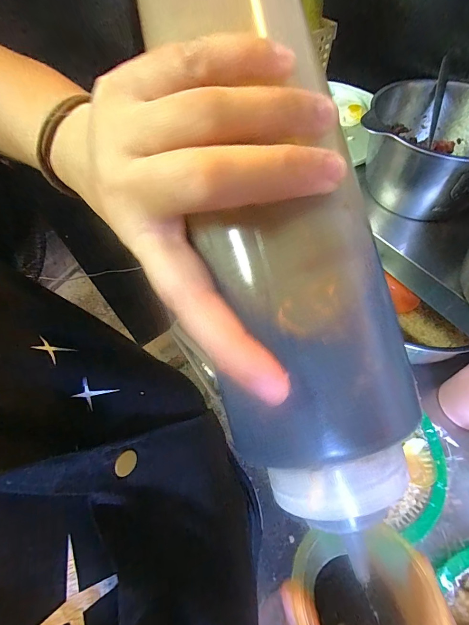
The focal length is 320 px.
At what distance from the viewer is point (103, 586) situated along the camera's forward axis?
0.189m

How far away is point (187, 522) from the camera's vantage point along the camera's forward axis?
0.784 feet

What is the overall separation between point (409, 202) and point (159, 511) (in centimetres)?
41.0

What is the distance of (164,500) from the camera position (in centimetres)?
23.3

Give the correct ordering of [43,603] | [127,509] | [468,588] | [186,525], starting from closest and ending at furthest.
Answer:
1. [43,603]
2. [127,509]
3. [186,525]
4. [468,588]

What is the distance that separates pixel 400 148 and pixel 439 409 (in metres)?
0.455

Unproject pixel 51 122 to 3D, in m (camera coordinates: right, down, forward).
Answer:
(-0.095, -0.100, 0.165)

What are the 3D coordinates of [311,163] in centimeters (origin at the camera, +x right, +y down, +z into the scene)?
(2.6, -5.0, 10.2)

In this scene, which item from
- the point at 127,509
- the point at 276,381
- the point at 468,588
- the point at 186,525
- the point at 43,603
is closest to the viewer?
the point at 276,381

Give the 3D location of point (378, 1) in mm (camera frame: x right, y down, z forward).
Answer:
(245, -530, 496)

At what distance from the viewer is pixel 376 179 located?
0.398 m

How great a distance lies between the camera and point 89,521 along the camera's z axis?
196 mm

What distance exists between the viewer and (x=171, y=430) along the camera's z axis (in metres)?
0.249

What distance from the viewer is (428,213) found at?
1.191ft

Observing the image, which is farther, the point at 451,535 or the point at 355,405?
the point at 451,535

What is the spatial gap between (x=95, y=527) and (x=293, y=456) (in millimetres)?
152

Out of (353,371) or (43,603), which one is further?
(43,603)

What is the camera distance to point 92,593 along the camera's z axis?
0.184m

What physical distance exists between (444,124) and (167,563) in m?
0.543

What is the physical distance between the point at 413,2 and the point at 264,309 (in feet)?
2.340

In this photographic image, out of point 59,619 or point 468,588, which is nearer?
point 59,619

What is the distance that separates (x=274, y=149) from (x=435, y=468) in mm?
567

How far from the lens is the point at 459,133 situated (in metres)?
0.389
